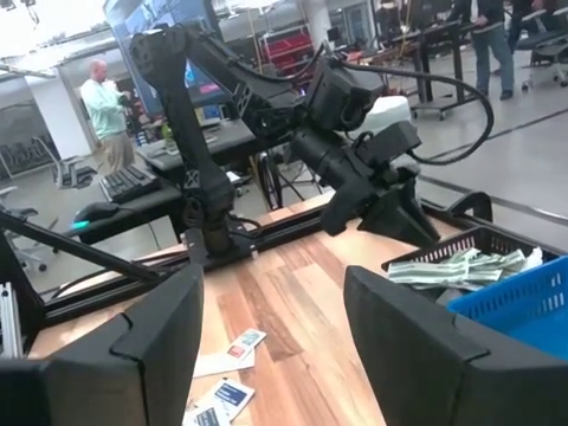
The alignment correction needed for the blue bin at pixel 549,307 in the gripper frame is 12.4 inches to the right and 7.0 inches down.
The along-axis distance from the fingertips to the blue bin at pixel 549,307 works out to 9.7 inches.
